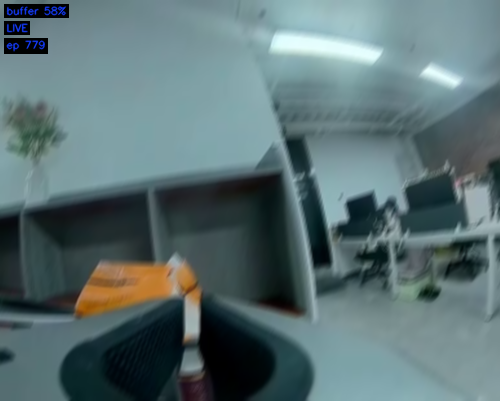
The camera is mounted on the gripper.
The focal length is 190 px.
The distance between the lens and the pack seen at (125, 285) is 0.16 m.
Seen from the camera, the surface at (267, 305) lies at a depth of 0.41 m.
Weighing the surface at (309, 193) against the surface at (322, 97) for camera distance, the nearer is the surface at (322, 97).
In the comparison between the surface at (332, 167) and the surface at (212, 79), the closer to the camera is the surface at (212, 79).
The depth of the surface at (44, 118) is 0.28 m.
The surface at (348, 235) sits 3.24 m from the camera.
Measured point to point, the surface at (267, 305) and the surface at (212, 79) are 0.64 m apart.
